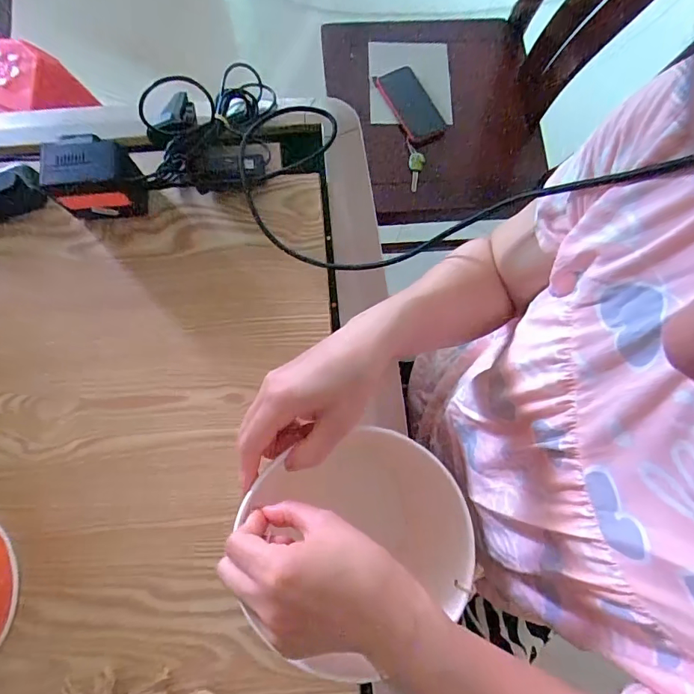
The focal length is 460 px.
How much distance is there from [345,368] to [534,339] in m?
0.148

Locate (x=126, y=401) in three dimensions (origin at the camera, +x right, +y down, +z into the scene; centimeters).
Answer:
(-22.5, 5.6, 46.3)

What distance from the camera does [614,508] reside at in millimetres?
295

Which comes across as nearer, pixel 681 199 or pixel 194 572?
pixel 681 199

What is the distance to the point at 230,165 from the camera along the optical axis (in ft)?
1.596

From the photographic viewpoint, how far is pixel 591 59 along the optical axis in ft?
2.493

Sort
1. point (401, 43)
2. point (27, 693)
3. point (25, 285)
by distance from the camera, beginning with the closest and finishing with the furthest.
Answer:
point (27, 693) → point (25, 285) → point (401, 43)

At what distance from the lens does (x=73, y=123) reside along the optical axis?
0.549 m

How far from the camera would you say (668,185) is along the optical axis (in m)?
0.243

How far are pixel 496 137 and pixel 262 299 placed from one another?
66.8cm

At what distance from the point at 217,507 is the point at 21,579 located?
0.623ft

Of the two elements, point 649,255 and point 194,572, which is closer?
point 649,255

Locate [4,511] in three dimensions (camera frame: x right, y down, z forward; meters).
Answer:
(-0.331, 0.159, 0.441)

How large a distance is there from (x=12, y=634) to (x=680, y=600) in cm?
53.2

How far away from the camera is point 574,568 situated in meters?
0.327

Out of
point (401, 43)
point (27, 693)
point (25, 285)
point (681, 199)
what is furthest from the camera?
point (401, 43)

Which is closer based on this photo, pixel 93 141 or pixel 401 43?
pixel 93 141

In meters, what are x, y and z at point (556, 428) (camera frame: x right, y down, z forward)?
(0.154, 0.060, 0.335)

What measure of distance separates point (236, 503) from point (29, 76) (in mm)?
817

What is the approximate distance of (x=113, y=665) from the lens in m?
0.408

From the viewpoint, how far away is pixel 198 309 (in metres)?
0.487

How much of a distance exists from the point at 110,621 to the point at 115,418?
187 millimetres

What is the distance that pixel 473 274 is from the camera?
395mm
